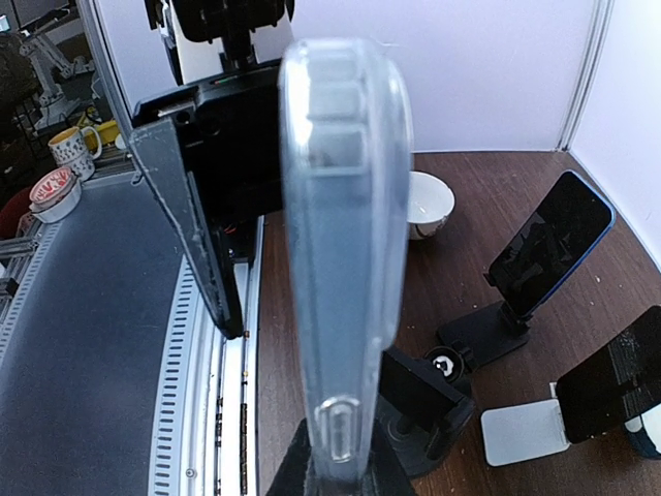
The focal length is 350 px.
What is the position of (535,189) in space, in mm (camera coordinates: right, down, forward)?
(392, -110, 606)

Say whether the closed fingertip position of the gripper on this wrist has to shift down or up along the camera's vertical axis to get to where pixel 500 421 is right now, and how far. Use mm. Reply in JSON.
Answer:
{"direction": "down", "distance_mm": 143}

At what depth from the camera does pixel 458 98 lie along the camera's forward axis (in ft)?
2.19

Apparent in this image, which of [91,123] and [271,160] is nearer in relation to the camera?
[271,160]

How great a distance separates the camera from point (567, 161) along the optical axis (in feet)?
2.22

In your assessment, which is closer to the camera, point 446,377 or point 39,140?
point 446,377

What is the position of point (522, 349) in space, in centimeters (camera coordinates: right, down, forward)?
(23.9, 13.3, 39.4)

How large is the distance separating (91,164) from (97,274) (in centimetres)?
36.6

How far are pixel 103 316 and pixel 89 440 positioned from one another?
0.19 m

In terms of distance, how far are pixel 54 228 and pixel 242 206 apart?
69.9cm

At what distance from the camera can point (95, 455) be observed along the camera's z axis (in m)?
0.30

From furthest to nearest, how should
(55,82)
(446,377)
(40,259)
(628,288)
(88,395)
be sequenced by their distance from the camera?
1. (55,82)
2. (40,259)
3. (628,288)
4. (88,395)
5. (446,377)

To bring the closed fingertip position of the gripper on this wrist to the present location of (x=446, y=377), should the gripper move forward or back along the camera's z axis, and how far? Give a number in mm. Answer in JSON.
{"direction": "forward", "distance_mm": 95}

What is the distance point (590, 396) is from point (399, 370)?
21.0 cm

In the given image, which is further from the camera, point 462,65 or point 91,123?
point 91,123

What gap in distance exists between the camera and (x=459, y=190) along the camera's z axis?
0.60 metres

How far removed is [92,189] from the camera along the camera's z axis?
2.166 feet

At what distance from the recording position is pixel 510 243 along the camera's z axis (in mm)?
334

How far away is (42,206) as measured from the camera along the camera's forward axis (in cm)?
55.9

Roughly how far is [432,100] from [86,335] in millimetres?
759

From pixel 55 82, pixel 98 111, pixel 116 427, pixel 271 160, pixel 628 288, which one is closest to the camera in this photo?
pixel 271 160

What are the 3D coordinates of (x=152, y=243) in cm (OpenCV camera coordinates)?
(-31.0, -0.4, 53.8)

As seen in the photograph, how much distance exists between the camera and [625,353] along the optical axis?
0.21 meters

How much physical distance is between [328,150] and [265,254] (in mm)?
493

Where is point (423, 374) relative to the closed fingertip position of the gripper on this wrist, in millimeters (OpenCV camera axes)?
(44, 12, 77)

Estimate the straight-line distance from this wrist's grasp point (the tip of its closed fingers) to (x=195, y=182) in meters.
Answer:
0.09

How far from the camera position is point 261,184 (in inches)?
5.99
